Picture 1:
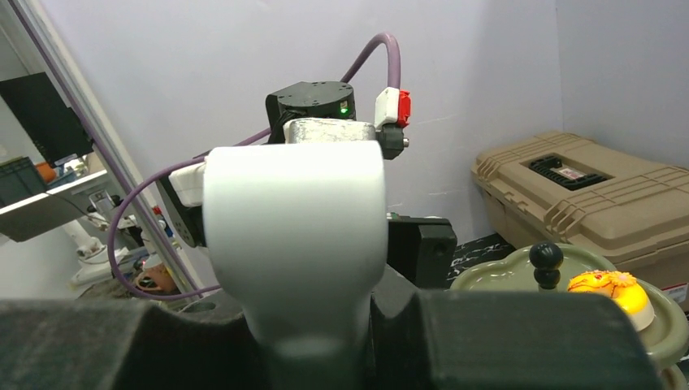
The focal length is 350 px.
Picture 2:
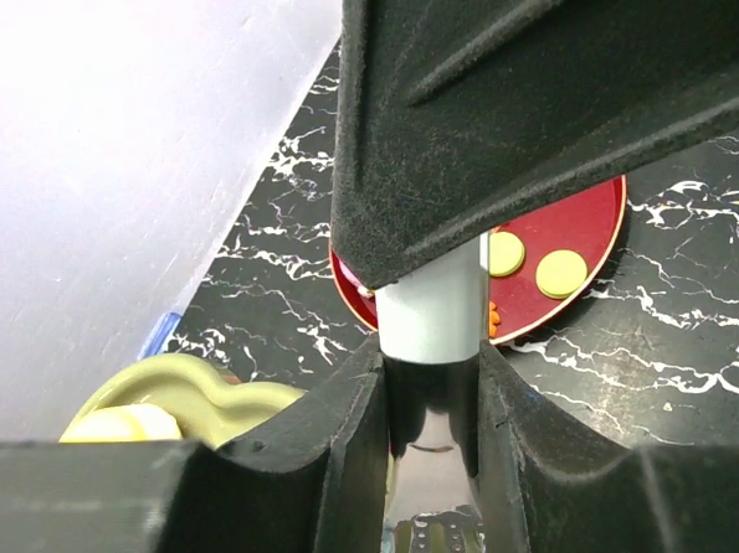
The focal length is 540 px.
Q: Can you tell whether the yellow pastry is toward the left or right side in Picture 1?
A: Right
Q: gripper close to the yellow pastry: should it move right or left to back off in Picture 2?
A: Left
